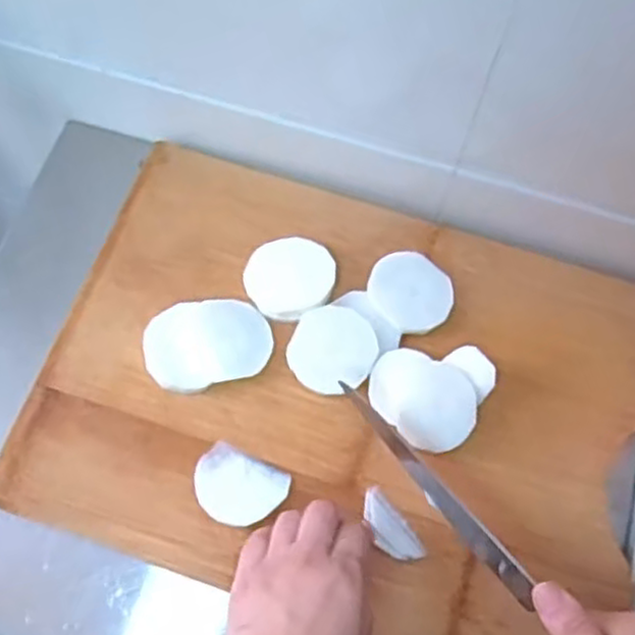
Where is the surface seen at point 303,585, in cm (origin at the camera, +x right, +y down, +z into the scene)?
(-0.8, 15.0, 42.2)

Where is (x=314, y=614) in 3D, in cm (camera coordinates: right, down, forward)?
(-0.2, 16.2, 41.1)

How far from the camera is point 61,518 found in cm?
52.4

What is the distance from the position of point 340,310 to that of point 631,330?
0.748ft

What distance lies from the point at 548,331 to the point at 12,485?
1.347ft

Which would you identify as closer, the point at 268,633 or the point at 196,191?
the point at 268,633

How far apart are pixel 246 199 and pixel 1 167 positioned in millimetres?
354

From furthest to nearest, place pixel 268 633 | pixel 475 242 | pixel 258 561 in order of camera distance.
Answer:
1. pixel 475 242
2. pixel 258 561
3. pixel 268 633

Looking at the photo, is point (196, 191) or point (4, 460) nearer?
point (4, 460)

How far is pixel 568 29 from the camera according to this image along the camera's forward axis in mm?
720

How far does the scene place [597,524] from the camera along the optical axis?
523mm

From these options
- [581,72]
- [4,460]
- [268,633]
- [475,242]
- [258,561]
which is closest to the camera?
[268,633]

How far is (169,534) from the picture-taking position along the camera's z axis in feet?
1.72

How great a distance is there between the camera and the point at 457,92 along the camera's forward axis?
0.76 metres

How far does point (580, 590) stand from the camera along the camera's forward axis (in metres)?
0.51

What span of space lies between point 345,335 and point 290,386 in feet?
0.18

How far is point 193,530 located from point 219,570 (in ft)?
0.12

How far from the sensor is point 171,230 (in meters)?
0.61

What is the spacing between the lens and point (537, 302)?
0.59 meters

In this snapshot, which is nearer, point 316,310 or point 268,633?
point 268,633

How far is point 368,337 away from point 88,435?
0.22 meters

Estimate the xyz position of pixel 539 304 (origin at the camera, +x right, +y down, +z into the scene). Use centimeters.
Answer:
(17.2, -1.0, 59.1)

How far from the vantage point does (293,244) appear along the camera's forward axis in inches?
23.15
